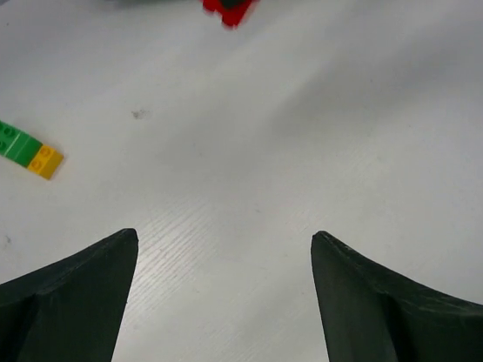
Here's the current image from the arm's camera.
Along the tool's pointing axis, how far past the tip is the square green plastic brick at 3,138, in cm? Around 18.2 centimeters forward.
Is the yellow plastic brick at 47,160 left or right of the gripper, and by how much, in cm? Close to 19.3 centimeters to the left.
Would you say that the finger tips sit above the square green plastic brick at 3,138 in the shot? No.
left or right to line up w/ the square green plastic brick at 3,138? Left.
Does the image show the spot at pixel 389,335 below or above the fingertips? In the image, the spot at pixel 389,335 is below the fingertips.
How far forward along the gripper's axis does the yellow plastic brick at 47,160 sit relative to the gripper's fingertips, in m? The yellow plastic brick at 47,160 is 0.175 meters ahead.
